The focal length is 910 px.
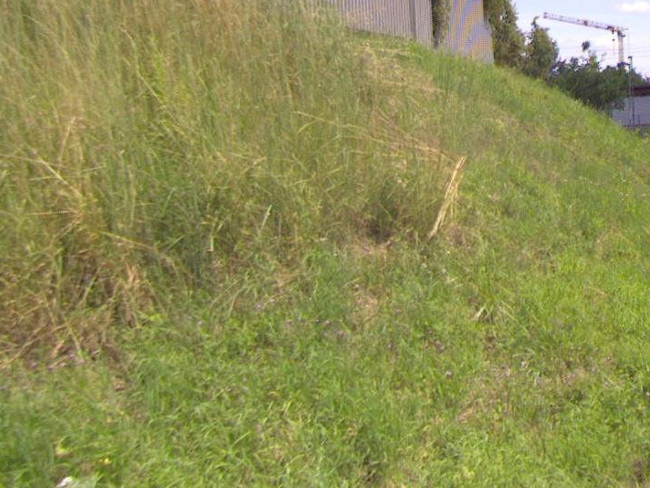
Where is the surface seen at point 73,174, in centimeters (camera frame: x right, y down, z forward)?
(-122, -34, 471)

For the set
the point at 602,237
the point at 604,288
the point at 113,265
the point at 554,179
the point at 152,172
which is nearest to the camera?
the point at 113,265

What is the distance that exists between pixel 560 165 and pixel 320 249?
4378 millimetres

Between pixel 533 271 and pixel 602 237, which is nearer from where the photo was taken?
pixel 533 271

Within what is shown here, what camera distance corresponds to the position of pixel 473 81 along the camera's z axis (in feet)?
36.0

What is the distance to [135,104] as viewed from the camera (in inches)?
226

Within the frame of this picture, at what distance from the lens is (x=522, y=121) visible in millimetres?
9846

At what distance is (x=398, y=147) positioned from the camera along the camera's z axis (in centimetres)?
680

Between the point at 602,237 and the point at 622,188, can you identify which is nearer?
the point at 602,237

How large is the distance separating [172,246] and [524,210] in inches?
131

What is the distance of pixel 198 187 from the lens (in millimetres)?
4989

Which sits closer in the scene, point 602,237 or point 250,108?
point 250,108

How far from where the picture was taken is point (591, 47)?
52.2 m

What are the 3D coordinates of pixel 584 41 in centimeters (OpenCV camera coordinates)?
(1561, -1161, 5216)

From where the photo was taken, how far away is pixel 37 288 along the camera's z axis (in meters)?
4.52

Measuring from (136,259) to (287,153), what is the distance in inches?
46.7

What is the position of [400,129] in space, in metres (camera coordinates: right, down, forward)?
(0.64, -0.92, 7.57)

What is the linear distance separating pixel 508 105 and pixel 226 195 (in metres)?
6.11

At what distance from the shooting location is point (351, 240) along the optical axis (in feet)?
19.6

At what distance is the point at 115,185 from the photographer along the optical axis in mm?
4796

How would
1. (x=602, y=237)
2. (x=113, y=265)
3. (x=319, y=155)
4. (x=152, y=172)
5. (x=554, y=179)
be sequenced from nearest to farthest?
(x=113, y=265), (x=152, y=172), (x=319, y=155), (x=602, y=237), (x=554, y=179)

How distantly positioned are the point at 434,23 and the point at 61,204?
12703mm

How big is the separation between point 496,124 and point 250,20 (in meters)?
3.25
